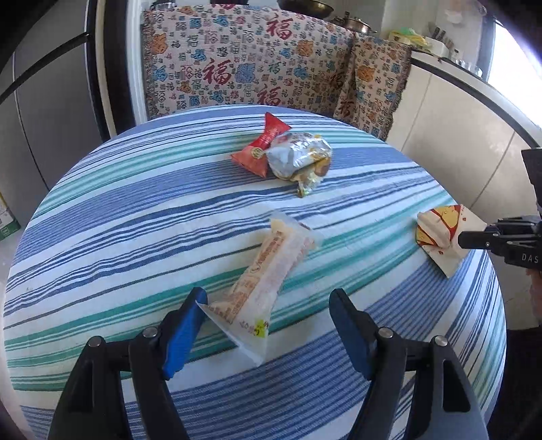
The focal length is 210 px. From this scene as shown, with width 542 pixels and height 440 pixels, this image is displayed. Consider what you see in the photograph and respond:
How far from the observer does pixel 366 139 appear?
0.334 metres

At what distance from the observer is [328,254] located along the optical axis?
0.148 meters

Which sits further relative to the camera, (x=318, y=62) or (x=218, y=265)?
(x=318, y=62)

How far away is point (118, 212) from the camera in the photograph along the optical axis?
0.149 meters

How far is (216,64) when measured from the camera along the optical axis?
0.583m

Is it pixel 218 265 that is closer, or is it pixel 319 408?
pixel 319 408

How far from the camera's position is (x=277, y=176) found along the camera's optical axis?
0.632ft

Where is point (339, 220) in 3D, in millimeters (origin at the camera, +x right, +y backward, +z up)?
(63, -173, 12)

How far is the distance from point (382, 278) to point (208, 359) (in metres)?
0.133

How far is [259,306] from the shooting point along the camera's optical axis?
0.107 metres

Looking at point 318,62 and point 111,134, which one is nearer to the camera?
point 111,134

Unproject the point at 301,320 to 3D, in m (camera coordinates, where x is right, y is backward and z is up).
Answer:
(0.020, -0.114, -0.051)

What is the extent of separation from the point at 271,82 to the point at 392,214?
0.836 metres

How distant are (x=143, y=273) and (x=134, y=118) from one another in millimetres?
770

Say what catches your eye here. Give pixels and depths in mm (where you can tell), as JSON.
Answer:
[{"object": "patterned cloth", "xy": [254, 61], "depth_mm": 623}, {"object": "white cabinet", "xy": [457, 135]}, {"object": "red packet", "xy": [264, 146]}, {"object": "round striped table", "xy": [136, 210], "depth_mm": 152}, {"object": "long pale orange wrapper", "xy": [261, 281], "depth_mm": 117}]

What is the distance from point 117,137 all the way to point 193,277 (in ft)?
0.968

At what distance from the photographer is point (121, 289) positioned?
0.108 meters

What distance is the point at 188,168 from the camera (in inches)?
7.75
